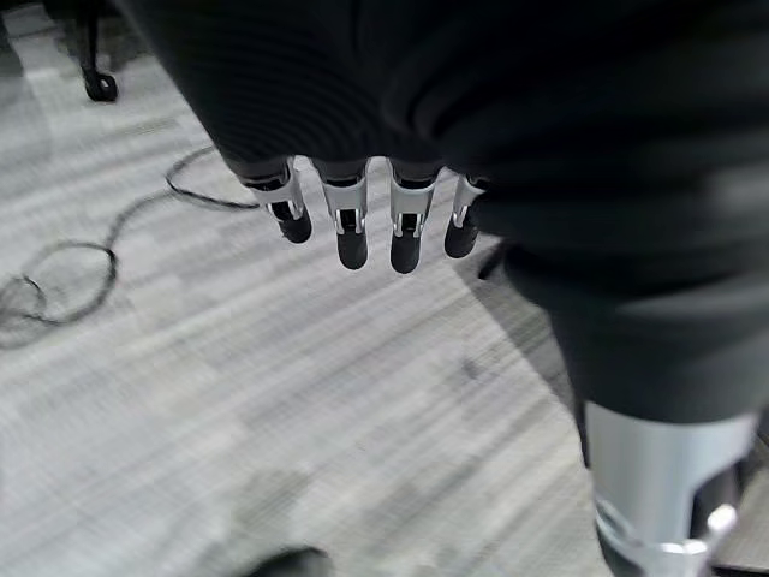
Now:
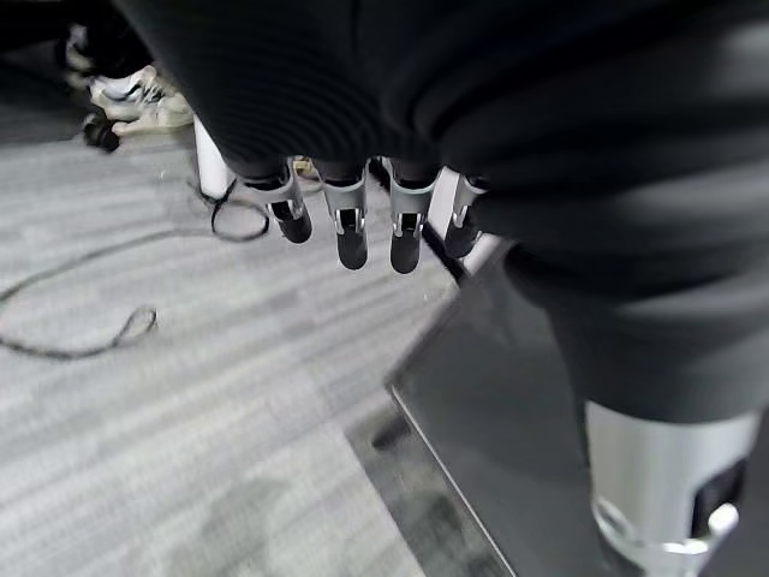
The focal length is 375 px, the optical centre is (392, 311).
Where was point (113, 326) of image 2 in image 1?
hidden
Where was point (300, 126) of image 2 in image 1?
on the gripper
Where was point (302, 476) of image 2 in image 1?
[426, 287]
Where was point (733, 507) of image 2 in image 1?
on the gripper
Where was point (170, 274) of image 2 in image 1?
hidden
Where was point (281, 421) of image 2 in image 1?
hidden
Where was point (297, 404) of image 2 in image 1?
hidden
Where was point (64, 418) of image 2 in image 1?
[246, 234]
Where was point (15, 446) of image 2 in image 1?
[215, 250]
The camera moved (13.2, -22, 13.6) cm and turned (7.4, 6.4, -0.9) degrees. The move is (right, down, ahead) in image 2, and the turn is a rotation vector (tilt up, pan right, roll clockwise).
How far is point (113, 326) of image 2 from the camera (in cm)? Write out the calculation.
In image 1: hidden, so can't triangulate
Estimated depth ~ 64.4 cm
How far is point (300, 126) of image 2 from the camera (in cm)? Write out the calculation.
In image 1: it moves with the camera, so can't triangulate
Estimated depth ~ 7.7 cm
